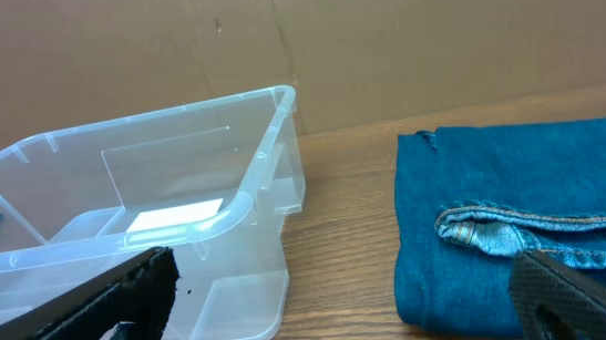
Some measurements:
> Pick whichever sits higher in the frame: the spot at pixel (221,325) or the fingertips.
the fingertips
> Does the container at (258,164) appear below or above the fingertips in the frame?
above
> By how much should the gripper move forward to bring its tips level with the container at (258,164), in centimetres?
17.6
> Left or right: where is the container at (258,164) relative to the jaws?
left
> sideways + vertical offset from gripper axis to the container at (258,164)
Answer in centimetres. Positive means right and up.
[-6.7, -6.4]
